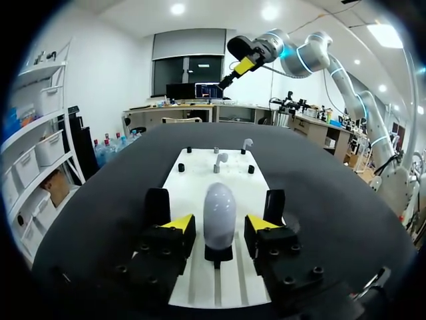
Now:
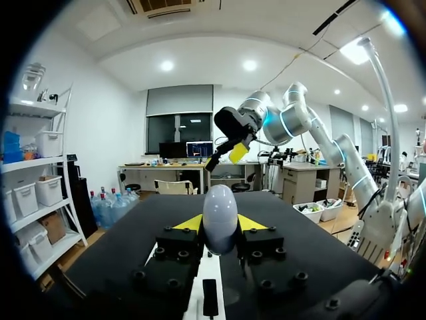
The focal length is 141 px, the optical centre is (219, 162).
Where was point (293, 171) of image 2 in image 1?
[305, 122]
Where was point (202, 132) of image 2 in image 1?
[212, 76]
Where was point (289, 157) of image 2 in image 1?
[302, 108]
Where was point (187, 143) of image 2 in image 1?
[196, 84]
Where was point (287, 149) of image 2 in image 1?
[301, 100]
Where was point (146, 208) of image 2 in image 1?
[158, 133]
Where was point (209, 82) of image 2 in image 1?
[222, 26]
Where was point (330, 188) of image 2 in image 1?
[338, 150]
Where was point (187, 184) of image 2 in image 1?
[197, 120]
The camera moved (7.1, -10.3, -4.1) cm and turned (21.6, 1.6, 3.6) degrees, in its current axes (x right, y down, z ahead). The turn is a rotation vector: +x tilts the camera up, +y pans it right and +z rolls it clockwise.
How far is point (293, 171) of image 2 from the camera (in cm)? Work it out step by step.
Same point in image 1: (305, 122)
Lens distortion: too large to triangulate
Estimated depth ≈ 170.1 cm
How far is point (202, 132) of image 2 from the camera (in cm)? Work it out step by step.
Same point in image 1: (212, 76)
Lens distortion: too large to triangulate
Estimated depth ≈ 296.4 cm
